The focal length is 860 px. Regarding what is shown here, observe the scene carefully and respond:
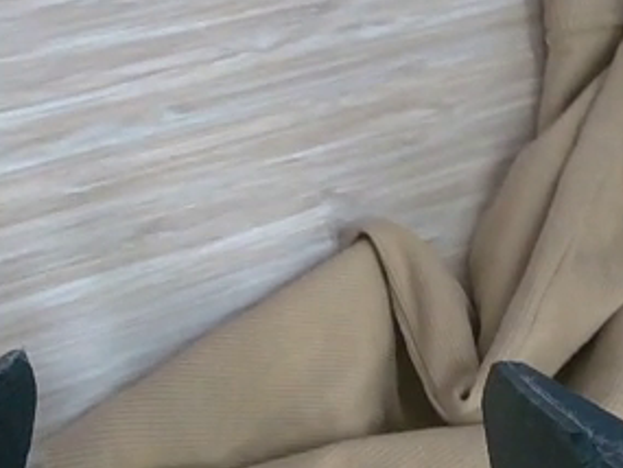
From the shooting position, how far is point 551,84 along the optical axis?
31.0cm

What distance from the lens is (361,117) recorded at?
0.946 feet

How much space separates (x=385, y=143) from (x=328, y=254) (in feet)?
0.14

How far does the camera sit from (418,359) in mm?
254

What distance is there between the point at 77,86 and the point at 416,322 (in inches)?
4.88

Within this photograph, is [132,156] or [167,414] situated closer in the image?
[167,414]

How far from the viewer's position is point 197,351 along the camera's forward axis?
0.794ft

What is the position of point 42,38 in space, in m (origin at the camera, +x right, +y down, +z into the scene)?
(-0.081, -0.058, 0.258)

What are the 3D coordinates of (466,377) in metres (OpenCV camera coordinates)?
(0.046, 0.043, 0.256)

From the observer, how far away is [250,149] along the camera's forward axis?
27.2 centimetres

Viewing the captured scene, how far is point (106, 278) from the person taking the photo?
0.814 feet

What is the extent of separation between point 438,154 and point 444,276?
1.93 inches

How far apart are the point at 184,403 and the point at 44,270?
0.183 ft

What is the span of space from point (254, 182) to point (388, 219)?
0.05m

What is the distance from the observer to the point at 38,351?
237 millimetres

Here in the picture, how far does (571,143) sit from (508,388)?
6.36 inches

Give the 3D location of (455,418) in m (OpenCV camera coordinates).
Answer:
(0.041, 0.053, 0.244)

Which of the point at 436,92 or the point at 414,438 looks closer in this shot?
the point at 414,438

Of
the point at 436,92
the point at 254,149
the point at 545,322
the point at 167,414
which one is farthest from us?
the point at 436,92

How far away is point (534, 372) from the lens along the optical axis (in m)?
0.14

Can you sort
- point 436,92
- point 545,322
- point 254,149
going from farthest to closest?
point 436,92 > point 254,149 > point 545,322

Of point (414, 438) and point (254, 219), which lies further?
point (254, 219)

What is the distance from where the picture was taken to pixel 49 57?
25.7 cm
